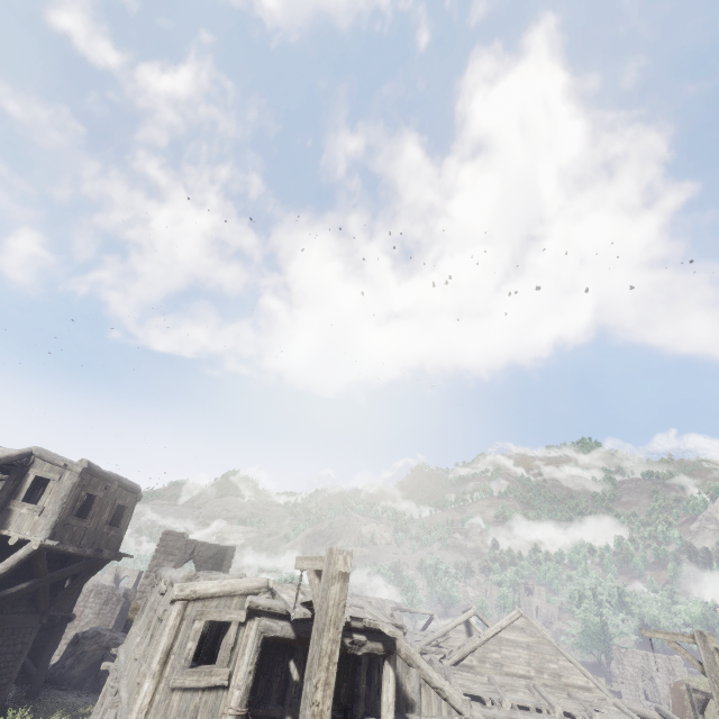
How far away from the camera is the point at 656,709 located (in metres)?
18.4

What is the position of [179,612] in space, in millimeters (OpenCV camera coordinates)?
(-4573, 6425, 9117)

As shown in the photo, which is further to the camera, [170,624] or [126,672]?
[126,672]

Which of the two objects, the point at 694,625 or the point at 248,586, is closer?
the point at 248,586

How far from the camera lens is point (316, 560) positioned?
5410 mm

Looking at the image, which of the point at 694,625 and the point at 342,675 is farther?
the point at 694,625

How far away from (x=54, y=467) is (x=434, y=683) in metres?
17.0

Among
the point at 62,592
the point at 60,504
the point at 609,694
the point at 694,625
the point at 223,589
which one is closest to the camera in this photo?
the point at 223,589

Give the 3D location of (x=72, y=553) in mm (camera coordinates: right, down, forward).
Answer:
(-11440, 7724, 14328)

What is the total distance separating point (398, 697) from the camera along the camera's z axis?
41.7 feet

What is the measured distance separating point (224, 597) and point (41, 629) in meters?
15.0

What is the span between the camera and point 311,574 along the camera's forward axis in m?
5.39

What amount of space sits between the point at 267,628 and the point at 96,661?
17.6 metres

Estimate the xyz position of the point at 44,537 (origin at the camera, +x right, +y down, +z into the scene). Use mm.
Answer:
(-11464, 6478, 13078)

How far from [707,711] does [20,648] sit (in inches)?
1582

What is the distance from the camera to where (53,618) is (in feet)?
54.7

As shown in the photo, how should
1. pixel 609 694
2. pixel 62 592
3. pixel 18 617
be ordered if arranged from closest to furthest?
pixel 18 617, pixel 62 592, pixel 609 694

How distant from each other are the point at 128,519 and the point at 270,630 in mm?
11934

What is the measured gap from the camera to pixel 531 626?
2011cm

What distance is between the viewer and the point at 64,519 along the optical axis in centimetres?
1391

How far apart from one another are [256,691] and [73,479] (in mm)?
10335

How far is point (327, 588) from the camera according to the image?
471 centimetres

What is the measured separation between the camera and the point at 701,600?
5994 cm
